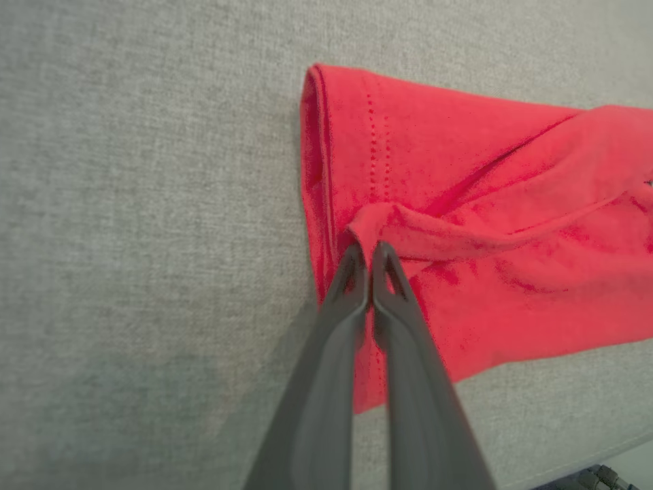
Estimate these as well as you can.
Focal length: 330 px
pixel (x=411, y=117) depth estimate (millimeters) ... 111
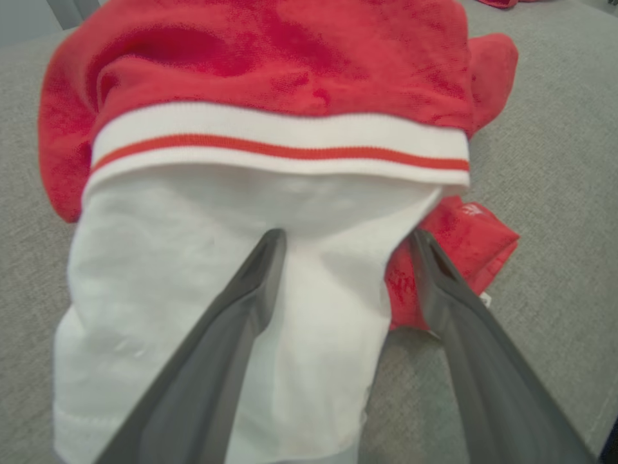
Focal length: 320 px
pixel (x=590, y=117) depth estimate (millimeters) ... 185
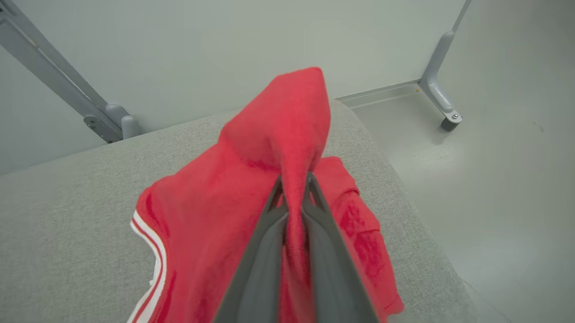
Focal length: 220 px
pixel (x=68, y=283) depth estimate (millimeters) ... 195
